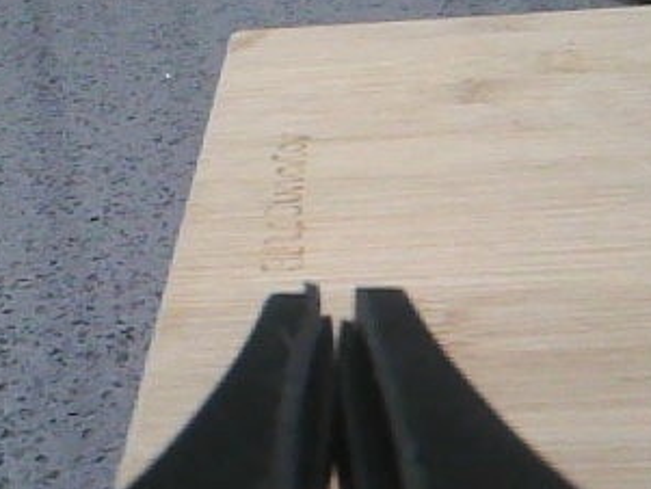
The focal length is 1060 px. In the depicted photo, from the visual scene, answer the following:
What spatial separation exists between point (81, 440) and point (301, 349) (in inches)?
5.49

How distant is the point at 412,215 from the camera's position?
0.26m

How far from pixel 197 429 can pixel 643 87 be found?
0.25 meters

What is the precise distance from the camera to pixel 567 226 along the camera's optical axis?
24.9cm

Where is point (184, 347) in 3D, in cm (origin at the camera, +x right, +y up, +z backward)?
(-2.8, -2.0, -22.0)

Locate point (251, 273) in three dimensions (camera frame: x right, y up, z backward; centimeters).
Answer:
(-1.6, -0.6, -24.0)

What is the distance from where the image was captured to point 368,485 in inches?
3.75

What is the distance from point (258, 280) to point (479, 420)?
0.15m

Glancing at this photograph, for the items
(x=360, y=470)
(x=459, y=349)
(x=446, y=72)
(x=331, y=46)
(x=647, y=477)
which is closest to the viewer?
(x=360, y=470)

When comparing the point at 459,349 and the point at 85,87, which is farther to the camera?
the point at 85,87

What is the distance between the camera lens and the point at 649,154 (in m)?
0.28

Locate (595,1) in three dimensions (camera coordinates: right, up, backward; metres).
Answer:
(0.107, 0.096, -0.415)

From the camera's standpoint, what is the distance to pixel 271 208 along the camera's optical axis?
0.26 m

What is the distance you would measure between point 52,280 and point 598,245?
0.14m

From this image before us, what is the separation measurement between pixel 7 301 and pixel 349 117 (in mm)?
105

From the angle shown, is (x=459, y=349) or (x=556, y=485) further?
(x=459, y=349)

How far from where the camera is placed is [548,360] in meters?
0.21

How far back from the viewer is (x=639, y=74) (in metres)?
0.32

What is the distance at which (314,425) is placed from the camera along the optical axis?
96mm

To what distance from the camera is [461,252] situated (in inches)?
9.54

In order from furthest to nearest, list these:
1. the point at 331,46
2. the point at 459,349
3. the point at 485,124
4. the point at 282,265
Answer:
the point at 331,46 → the point at 485,124 → the point at 282,265 → the point at 459,349

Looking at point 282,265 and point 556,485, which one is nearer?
point 556,485

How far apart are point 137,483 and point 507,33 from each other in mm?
295
